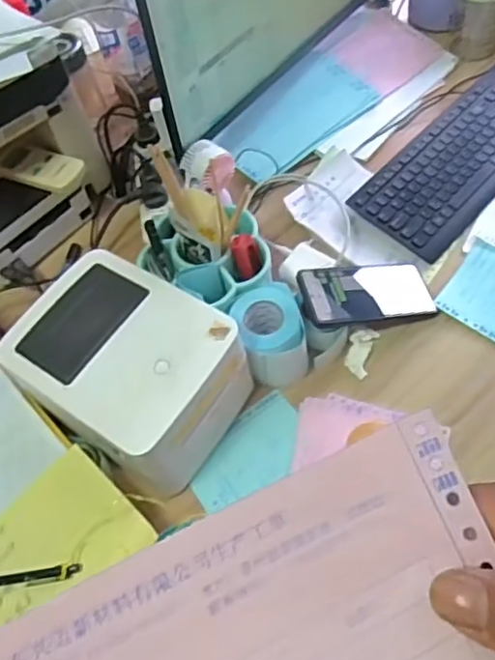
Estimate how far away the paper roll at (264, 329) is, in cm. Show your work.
Edge pixels: (250, 289), (289, 385)
Real size ≈ 11.8 cm
Size in the image = √((289 − 250)² + (385 − 289)²) = 104 px
Focal length ≈ 630 px
Distance from the camera = focal length × real size / size in the image = 630 × 11.8 / 104 = 71.5 cm
